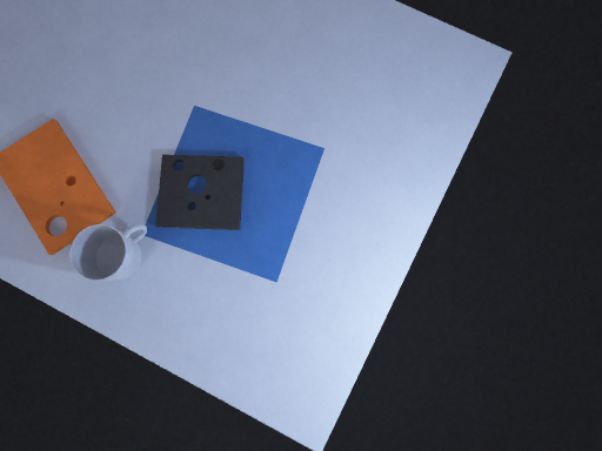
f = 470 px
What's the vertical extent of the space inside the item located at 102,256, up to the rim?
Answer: 8.0 centimeters
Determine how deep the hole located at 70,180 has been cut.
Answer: 1.2 centimeters
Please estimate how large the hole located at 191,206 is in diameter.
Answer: 1.6 centimeters
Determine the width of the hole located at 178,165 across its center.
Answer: 2.2 centimeters
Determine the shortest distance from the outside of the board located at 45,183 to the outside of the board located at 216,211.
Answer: 7.8 centimeters
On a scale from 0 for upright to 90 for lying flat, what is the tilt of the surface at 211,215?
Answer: 90°
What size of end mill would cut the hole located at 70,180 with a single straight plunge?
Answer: 2.0 centimeters
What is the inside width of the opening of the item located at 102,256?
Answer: 8.7 centimeters
